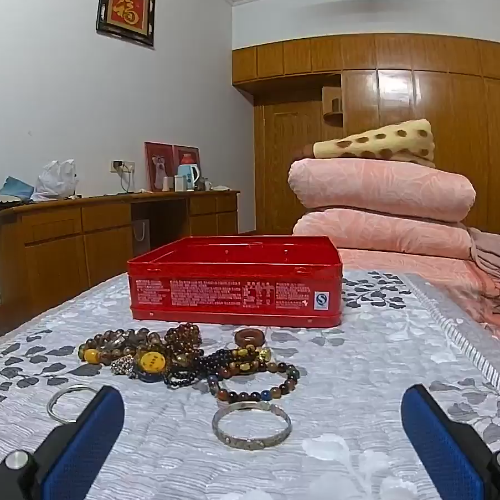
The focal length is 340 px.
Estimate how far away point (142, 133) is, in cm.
244.5
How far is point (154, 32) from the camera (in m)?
2.241
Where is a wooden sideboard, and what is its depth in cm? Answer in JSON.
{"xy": [51, 251], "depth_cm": 146.9}
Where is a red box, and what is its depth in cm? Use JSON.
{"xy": [282, 281], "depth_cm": 35.0}
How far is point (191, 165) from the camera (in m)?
2.493
